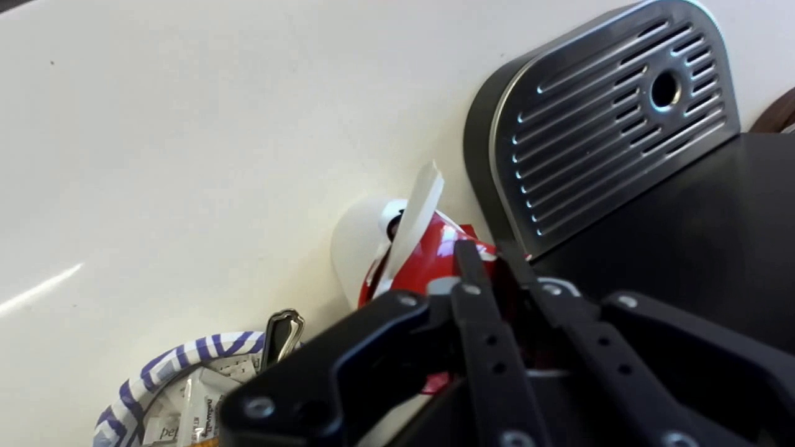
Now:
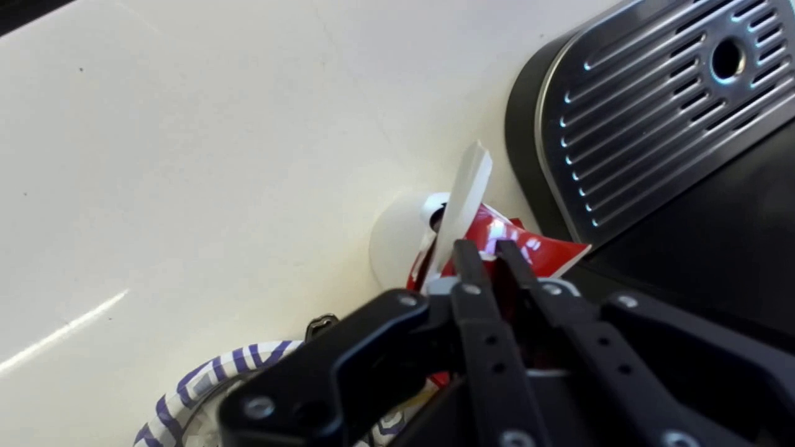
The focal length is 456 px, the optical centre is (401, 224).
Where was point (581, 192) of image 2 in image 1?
[528, 204]
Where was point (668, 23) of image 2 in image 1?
[614, 55]
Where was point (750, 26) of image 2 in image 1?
[687, 61]
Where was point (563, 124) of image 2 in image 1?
[514, 142]
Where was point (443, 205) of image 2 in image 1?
[401, 212]
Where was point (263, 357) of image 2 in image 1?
[225, 347]
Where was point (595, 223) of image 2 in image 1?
[539, 233]
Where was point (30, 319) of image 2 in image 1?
out of view
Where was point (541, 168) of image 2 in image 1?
[493, 181]
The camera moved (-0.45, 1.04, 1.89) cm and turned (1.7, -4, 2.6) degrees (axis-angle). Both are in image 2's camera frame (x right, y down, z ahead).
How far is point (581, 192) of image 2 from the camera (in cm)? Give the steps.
In image 1: (528, 204)
Lens distortion: small
Corrected for the turn = (528, 204) rotated by (-1.7, 4, -2.6) degrees = (562, 211)
Parallax in x = 562 - 581 = -19 px
Pixels from centre = 562 - 401 = 161 px
Depth = (focal length * move right - pixels from centre * move ahead) / parallax = (456 * (-0.45) - 161 * 1.89) / (-19) = (-205.2 - 304.29) / (-19) = -509.49 / (-19) = 26.8 cm
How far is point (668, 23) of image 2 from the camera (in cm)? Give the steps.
In image 1: (614, 55)
Lens distortion: small
Corrected for the turn = (614, 55) rotated by (-1.7, 4, -2.6) degrees = (644, 54)
Parallax in y = 54 - 23 = 31 px
Pixels from centre = 54 - 224 = -170 px
Depth = (focal length * move down - pixels from centre * move ahead) / parallax = (456 * 1.04 - (-170) * 1.89) / 31 = (474.24 - (-321.3)) / 31 = 795.54 / 31 = 25.7 cm
